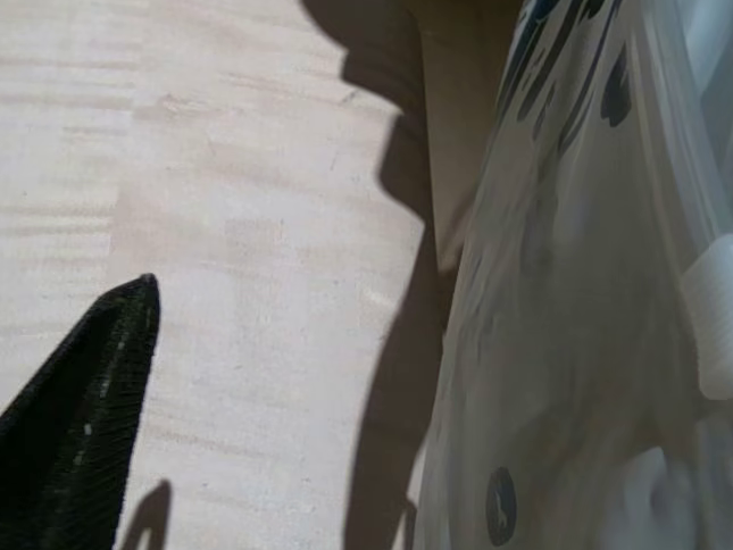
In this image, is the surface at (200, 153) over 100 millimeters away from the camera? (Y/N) Y
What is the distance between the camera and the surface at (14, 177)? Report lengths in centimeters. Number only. 27.1
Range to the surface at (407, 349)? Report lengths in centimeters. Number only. 27.4
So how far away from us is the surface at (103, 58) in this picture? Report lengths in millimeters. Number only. 306
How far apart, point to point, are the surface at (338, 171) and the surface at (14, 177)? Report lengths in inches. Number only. 4.9
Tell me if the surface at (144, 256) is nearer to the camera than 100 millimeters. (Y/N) N
